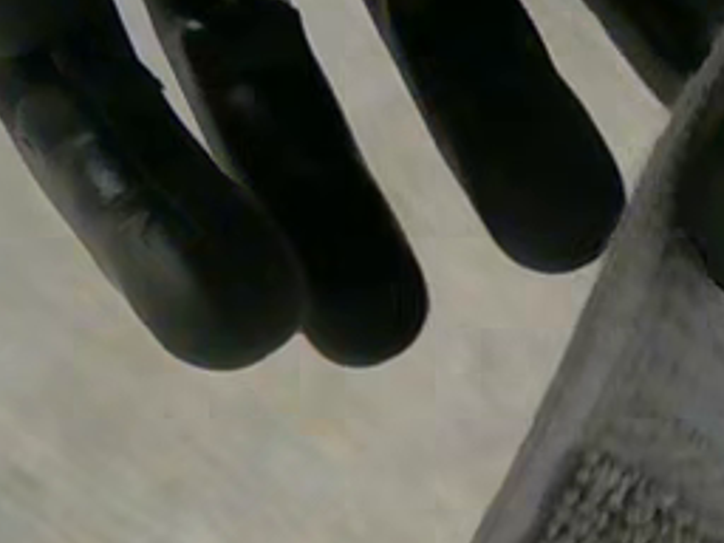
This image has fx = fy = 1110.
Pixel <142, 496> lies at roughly 72.6 centimetres from the camera.
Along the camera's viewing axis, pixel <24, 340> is 72.3 centimetres out.
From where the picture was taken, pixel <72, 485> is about 72.4 centimetres away.
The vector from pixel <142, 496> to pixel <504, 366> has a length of 24.8 centimetres.
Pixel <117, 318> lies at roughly 72.6 centimetres from the camera.
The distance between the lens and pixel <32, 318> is 72.4 centimetres.
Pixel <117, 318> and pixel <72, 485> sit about 11.0 centimetres from each other.
